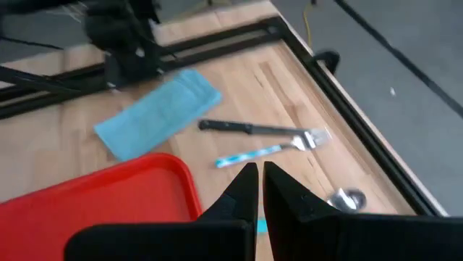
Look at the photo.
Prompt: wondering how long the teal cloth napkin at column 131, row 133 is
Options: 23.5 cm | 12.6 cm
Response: 23.5 cm

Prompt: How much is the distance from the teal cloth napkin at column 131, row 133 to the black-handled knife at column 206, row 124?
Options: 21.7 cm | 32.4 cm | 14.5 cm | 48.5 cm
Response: 14.5 cm

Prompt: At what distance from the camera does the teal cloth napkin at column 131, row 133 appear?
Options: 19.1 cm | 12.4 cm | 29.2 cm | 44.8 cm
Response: 44.8 cm

